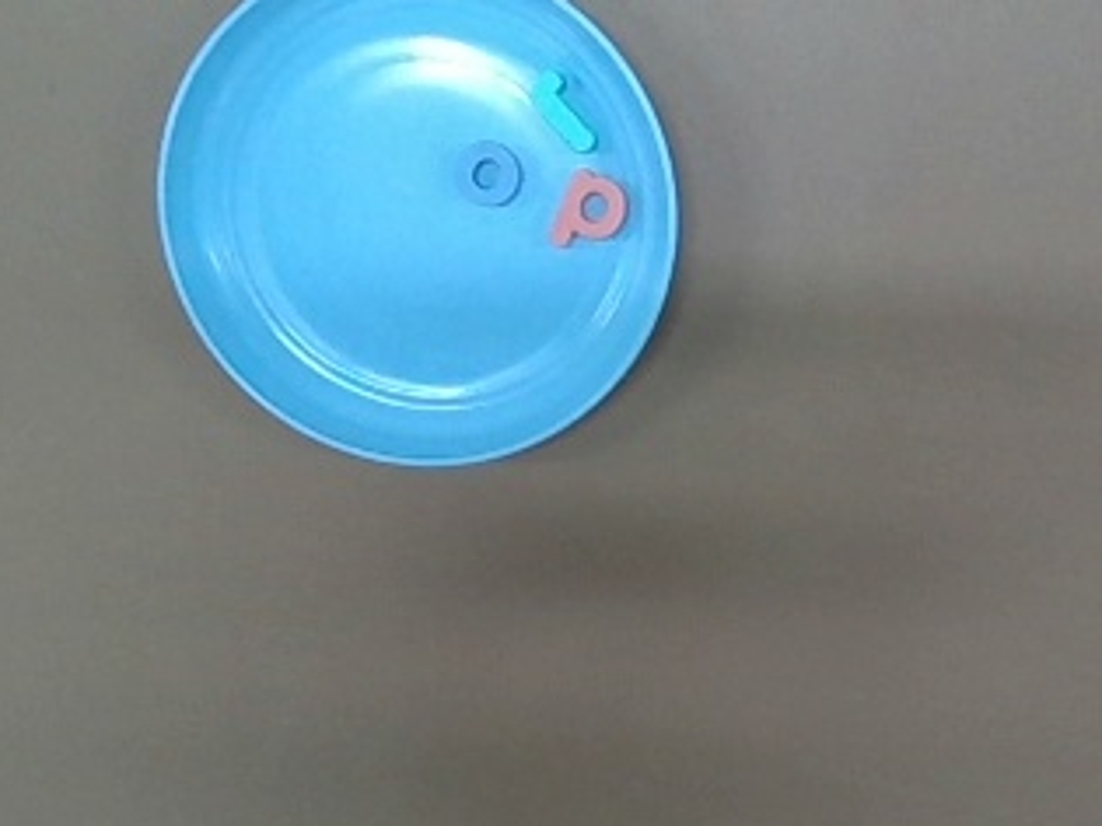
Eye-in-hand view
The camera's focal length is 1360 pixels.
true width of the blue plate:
7.8 inches
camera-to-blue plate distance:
21.2 inches
